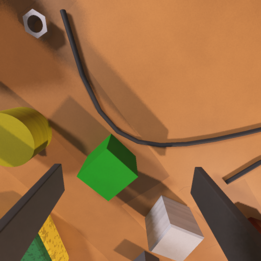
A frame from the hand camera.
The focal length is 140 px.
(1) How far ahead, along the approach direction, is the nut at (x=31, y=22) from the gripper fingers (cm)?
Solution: roughly 1.3cm
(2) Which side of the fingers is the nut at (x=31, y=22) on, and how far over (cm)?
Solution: left: 5.8cm
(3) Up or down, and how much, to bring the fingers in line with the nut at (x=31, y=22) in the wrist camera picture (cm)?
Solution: up: 10.1cm
